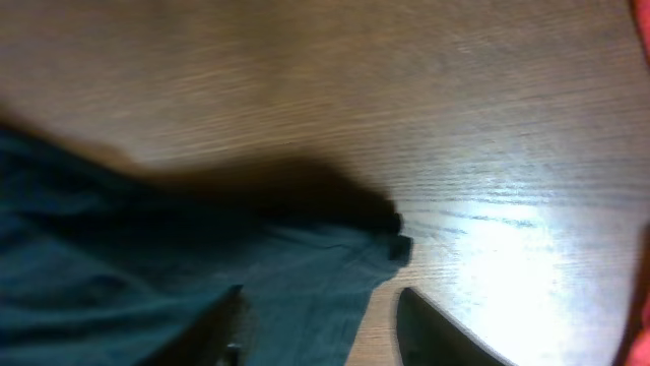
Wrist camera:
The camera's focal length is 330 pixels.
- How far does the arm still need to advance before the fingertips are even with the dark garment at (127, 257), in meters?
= 0.092
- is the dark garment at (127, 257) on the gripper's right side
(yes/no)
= no
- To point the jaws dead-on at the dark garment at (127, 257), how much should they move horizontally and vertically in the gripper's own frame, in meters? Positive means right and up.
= (-0.121, -0.055)
